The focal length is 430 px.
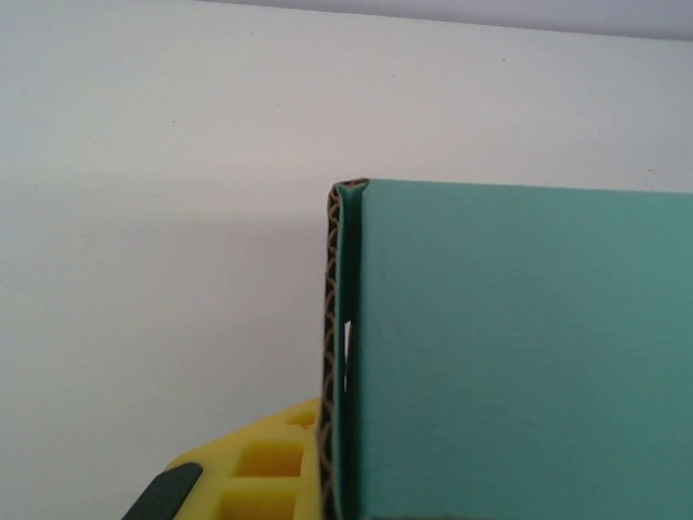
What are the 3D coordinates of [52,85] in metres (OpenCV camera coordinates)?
(-0.201, -0.121, 0.291)

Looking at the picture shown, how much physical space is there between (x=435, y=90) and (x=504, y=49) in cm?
13.3

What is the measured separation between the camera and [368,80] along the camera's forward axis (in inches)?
14.28

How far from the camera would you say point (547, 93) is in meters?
0.41

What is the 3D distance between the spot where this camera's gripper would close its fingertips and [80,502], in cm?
13.9

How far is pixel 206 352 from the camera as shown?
0.674 feet

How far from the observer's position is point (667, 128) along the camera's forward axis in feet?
1.34

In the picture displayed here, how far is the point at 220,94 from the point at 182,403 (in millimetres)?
228

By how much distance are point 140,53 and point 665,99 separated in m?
0.51

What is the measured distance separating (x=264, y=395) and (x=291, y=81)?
0.25 meters

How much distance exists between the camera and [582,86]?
0.43m

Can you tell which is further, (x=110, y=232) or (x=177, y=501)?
(x=110, y=232)

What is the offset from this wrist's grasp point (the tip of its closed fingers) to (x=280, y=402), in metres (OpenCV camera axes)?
(-0.031, 0.032, 0.105)

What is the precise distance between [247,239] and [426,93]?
22.0 cm

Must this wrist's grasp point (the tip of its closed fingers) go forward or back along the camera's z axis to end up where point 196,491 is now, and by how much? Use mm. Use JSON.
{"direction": "back", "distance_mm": 35}

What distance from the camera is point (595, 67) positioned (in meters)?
0.46

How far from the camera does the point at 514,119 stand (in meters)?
0.37

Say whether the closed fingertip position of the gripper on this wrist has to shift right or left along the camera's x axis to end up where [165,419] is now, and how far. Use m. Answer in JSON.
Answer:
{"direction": "left", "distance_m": 0.080}

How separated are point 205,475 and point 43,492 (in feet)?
0.50

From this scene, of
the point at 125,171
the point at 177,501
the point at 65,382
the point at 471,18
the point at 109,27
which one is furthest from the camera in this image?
the point at 471,18

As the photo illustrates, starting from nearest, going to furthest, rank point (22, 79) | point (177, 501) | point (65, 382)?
point (177, 501) → point (65, 382) → point (22, 79)

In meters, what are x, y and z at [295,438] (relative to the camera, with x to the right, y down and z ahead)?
(-0.008, 0.030, 0.072)

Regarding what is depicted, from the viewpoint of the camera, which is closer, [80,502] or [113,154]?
[80,502]

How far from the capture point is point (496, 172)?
0.32m

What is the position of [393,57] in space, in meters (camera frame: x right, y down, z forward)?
(0.047, -0.187, 0.391)

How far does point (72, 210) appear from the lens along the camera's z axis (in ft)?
0.78
